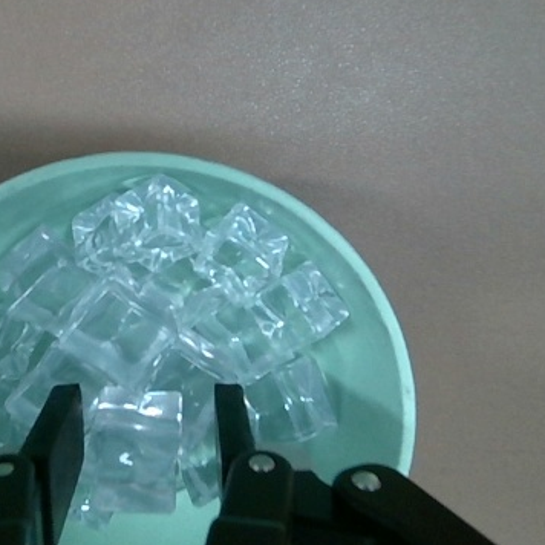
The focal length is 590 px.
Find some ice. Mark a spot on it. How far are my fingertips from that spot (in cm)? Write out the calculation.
Where the fingertips would meet: pixel (146, 417), depth ≈ 16.4 cm
Ice: pixel (290, 398), depth ≈ 15.8 cm
Forward = object depth − fingertip depth = 15.8 − 16.4 = -0.6 cm
Right of the fingertips ≈ 3.9 cm
Down from the fingertips ≈ -0.7 cm
Straight-line distance = √(forward² + right² + down²) = √((-0.6)² + 3.9² + (-0.7)²) = 4.0 cm
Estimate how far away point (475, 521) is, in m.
0.20
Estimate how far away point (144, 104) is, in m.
0.18
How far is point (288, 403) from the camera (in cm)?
15.8
